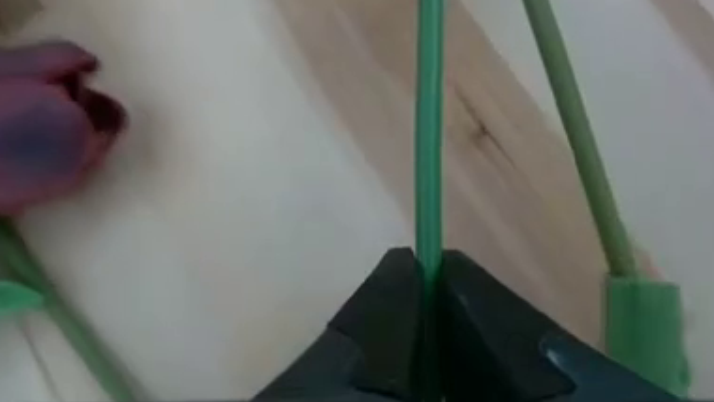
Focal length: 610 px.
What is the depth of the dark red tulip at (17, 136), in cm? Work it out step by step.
Actual span ≈ 3.3 cm
Opposite edges: (0, 50), (31, 205)
Span in pixels = √((31 − 0)² + (205 − 50)²) = 158 px
Distance from the camera = focal length × actual span / span in pixels = 610 × 3.3 / 158 = 12.7 cm
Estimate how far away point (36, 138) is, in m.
0.122
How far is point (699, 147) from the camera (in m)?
0.132
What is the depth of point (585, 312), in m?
0.130
